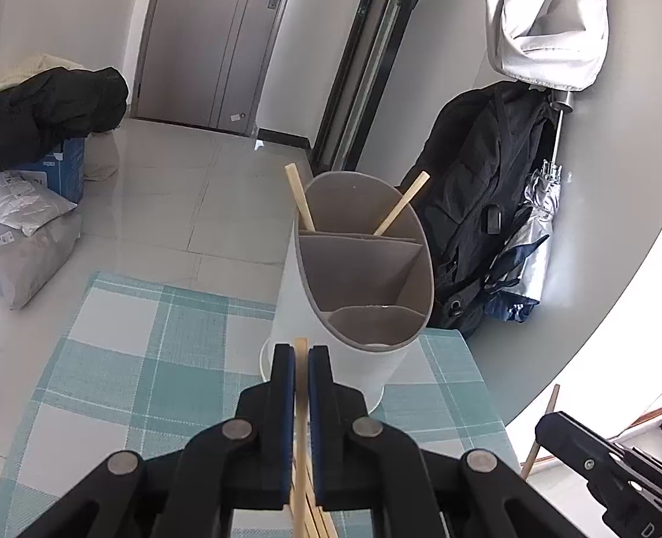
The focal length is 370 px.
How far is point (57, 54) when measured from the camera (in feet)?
3.249

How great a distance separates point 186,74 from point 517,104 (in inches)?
87.49

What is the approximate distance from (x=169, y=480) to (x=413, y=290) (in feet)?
0.818

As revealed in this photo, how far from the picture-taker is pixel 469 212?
45.4cm

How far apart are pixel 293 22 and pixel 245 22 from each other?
30.2 cm

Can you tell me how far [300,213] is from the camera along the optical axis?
248 mm

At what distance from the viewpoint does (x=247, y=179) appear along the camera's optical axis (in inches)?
68.03

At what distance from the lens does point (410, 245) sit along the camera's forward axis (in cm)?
28.5

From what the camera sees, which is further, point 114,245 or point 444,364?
point 114,245

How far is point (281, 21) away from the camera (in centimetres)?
189.7

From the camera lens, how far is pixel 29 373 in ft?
1.871

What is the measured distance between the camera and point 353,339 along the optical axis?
248 mm

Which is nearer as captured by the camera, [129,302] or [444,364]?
[129,302]

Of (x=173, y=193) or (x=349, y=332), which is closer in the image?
(x=349, y=332)

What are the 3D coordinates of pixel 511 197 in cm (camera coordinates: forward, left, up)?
(45.2, -24.9, 9.7)

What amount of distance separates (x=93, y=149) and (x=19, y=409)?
1.115 metres

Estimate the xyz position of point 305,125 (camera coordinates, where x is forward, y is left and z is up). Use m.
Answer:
(2.350, 0.163, 0.973)
